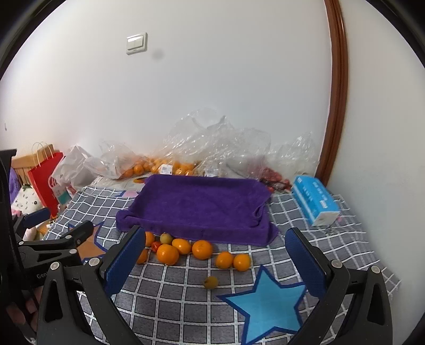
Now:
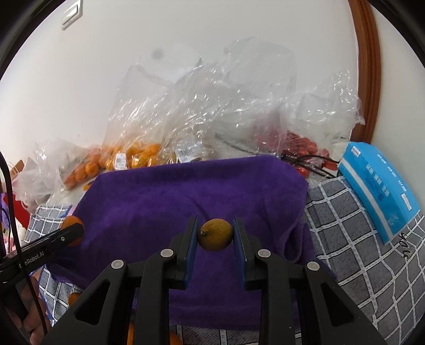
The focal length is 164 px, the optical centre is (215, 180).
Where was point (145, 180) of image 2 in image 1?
[187, 183]
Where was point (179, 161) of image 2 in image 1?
[206, 175]
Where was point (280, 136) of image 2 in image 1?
[261, 170]
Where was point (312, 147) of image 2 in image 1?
[279, 177]
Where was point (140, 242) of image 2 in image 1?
[187, 210]
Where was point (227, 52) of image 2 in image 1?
[242, 133]
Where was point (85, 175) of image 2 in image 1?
[132, 173]
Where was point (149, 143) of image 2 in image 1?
[188, 163]
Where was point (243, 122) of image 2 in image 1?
[243, 161]
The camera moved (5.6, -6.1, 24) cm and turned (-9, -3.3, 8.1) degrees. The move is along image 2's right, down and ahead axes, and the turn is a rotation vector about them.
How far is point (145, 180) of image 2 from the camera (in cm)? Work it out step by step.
In image 1: (187, 183)
Lens distortion: too large to triangulate
Estimated depth ≈ 26.2 cm
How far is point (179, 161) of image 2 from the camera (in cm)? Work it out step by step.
In image 1: (206, 175)
Lens distortion: small
With the camera's turn undone = (206, 175) rotated by (9, 3.3, -8.1) degrees = (213, 150)
Shift in x = 213 - 179 = 34 px
Pixels from centre = 213 - 215 = -2 px
Depth = (focal length * move right - pixels from centre * move ahead) / shift = (164 * 5.6 - (-2) * 24) / 34 = (918.4 - (-48)) / 34 = 966.4 / 34 = 28.4 cm
